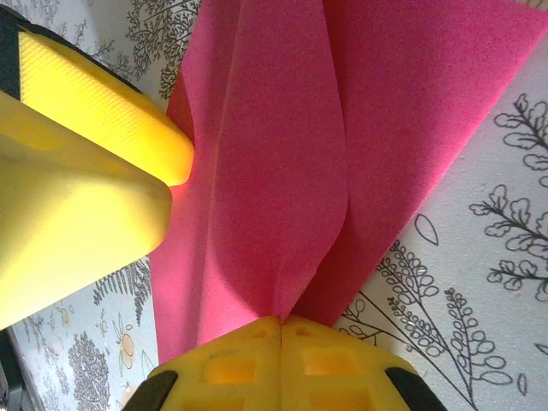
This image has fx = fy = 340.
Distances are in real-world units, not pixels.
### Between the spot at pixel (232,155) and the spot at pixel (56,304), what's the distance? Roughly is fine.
The estimated distance from the spot at pixel (56,304) to the spot at pixel (232,155) is 20 centimeters.

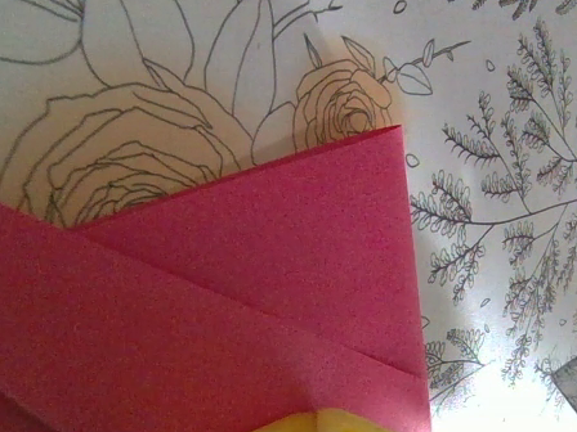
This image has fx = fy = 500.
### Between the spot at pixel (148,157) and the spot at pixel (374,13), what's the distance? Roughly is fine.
The estimated distance from the spot at pixel (374,13) to the spot at pixel (148,157) is 5 centimeters.

